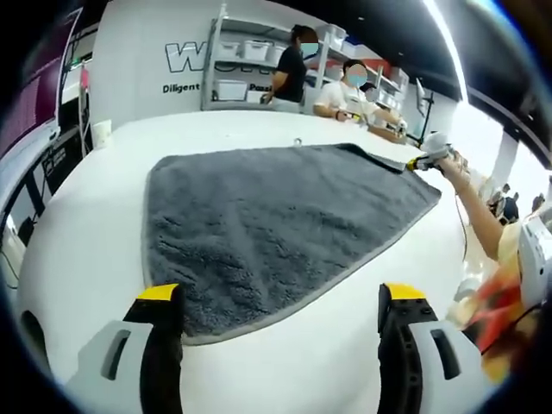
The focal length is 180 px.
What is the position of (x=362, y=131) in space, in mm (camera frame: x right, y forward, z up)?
(584, 1109, 529)

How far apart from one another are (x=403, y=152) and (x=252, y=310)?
1145 millimetres

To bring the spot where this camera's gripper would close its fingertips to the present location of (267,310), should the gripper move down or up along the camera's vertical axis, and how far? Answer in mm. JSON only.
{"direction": "down", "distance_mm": 25}

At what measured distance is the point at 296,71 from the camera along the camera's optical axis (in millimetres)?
1294

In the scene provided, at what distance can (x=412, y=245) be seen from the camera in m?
0.21

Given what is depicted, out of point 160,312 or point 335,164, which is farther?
point 335,164

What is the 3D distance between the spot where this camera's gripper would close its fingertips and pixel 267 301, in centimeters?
2.1

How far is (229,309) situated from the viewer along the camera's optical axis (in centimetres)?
11.3

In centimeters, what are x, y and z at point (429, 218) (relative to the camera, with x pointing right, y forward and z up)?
(30.8, 28.2, -2.4)

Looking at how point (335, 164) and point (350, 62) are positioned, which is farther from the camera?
point (350, 62)

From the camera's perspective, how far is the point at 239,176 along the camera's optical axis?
0.911 ft

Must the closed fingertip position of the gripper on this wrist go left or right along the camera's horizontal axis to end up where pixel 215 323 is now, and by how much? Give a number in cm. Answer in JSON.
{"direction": "left", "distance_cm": 4.2}

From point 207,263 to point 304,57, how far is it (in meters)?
3.46

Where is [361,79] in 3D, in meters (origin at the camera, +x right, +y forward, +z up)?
(0.791, 1.306, 1.220)

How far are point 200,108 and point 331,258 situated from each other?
2.75 metres

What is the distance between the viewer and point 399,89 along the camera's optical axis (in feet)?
10.41

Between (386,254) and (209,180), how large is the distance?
0.26 metres

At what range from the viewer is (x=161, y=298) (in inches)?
2.95

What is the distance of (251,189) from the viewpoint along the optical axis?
253mm

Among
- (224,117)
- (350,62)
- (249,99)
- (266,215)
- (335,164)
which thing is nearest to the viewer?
(266,215)

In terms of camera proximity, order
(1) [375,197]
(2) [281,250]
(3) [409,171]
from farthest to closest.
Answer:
(3) [409,171]
(1) [375,197]
(2) [281,250]

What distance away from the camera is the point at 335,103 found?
1.36m

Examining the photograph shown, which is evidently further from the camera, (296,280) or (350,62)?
(350,62)

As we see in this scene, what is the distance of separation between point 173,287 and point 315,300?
109 mm

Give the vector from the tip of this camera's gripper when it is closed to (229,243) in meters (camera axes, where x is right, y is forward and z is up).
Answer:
(-0.043, 0.039, 0.017)

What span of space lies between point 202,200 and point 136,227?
0.09 m

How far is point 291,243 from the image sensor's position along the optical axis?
0.18 metres
